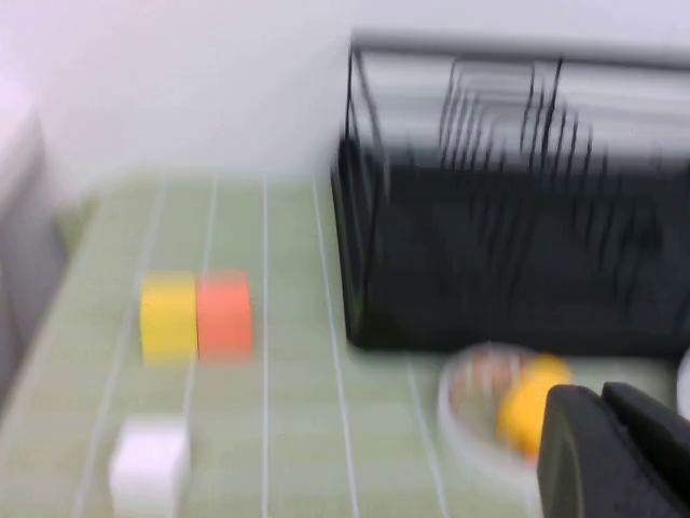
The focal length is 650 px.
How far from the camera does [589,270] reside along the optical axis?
1.853 feet

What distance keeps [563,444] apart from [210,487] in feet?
1.022

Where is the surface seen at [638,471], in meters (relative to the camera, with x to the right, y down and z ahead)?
(0.037, 0.025, 0.082)

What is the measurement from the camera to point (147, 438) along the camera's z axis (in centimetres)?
36.2

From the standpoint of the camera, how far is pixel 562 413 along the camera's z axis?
0.333ft

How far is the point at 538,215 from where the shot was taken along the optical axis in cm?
64.8

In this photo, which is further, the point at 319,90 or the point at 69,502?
the point at 319,90

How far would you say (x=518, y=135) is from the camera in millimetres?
702

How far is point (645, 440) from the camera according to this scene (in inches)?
3.59

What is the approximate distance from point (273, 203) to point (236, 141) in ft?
0.276

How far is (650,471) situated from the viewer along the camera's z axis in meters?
0.083

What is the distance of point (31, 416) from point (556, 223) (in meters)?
0.482

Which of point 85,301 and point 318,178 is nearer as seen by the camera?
point 85,301

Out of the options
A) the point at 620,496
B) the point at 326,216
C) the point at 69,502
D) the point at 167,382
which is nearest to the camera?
the point at 620,496

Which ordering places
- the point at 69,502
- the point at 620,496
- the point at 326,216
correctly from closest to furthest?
the point at 620,496 → the point at 69,502 → the point at 326,216

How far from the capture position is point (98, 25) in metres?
0.631

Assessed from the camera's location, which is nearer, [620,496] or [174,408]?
[620,496]

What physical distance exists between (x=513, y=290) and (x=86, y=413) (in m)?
0.328

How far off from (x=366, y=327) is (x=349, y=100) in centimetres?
30.4

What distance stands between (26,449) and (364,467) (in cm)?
20.1

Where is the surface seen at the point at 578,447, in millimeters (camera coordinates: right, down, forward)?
(32, 25, 90)

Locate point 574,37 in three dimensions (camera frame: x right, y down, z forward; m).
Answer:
(0.236, -0.234, 0.665)

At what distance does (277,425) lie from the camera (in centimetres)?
41.8
